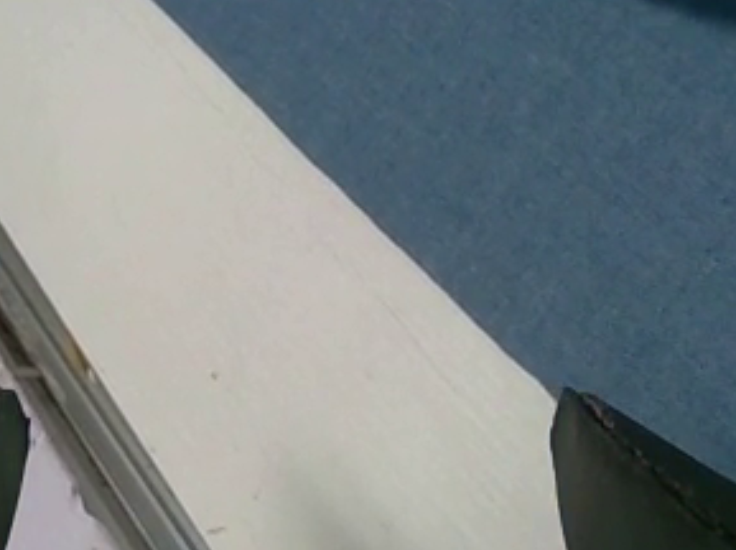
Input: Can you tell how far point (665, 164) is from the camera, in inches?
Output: 9.4 in or so.
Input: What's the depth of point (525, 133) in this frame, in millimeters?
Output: The depth is 259 mm.
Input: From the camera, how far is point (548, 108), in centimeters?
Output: I'd say 25.6 cm.
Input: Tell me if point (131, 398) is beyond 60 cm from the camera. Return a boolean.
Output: false
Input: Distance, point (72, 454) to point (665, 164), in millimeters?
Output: Close to 211 mm.
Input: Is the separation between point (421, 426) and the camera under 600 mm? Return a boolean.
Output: true
